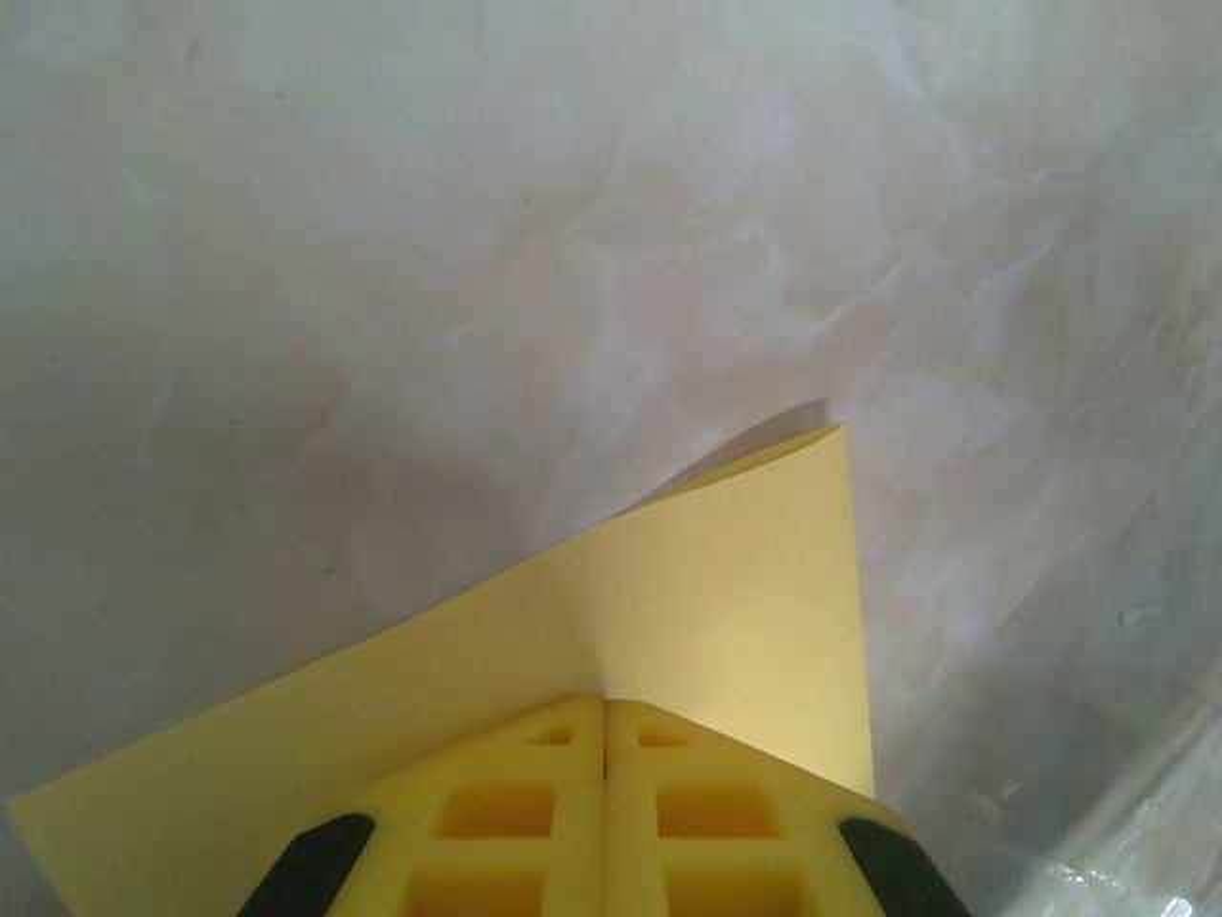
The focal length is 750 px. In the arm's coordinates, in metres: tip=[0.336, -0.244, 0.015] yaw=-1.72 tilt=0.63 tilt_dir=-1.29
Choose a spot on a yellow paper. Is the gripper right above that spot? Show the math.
Yellow paper: at (707, 606)
Spot straight below the gripper: (597, 732)
Offset right in the image ≈ 0.017 m
Offset up in the image ≈ 0.014 m
Image right, in the arm's axes = (cos(yaw), sin(yaw)) = (cos(-1.72), sin(-1.72)) = (-0.149, -0.989)
Image up, in the arm's axes = (-sin(yaw), cos(yaw)) = (0.989, -0.149)
Move = offset right × image right + offset up × image up = 0.017 × (-0.149, -0.989) + 0.014 × (0.989, -0.149) = (0.011, -0.019) m
Goal = tip + move = (0.336, -0.244) + (0.011, -0.019) = (0.347, -0.263) m
Length of the move = √(0.011² + (-0.019)²) = 0.022 m
Lined up (within 0.02 m)? 0.022 ≥ 0.02, so no
